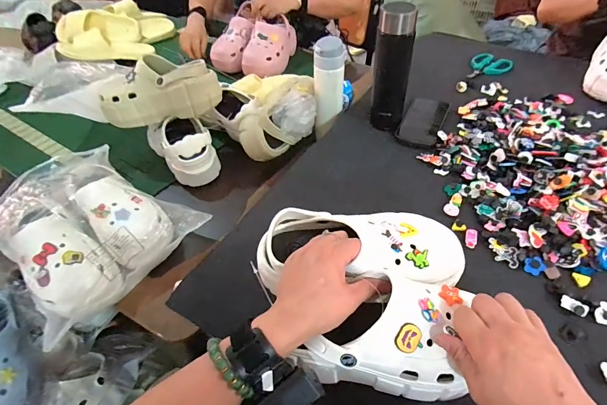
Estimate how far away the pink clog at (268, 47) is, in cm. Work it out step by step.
Opposite edges: (263, 19), (263, 78)
Physical span: about 17.9 cm
Apparent span = 78 - 19 = 59 px
Focal length: about 340 px
Distance = focal length * physical span / apparent span = 340 * 17.9 / 59 = 103.2 cm
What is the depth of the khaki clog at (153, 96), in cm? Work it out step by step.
Opposite edges: (100, 105), (221, 85)
Physical span: about 25.9 cm
Apparent span = sqrt((221 - 100)^2 + (105 - 85)^2) = 123 px
Distance = focal length * physical span / apparent span = 340 * 25.9 / 123 = 71.6 cm
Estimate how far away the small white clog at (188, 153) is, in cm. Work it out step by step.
Opposite edges: (150, 147), (214, 148)
Physical span: about 14.1 cm
Apparent span = sqrt((214 - 150)^2 + (148 - 147)^2) = 64 px
Distance = focal length * physical span / apparent span = 340 * 14.1 / 64 = 74.9 cm
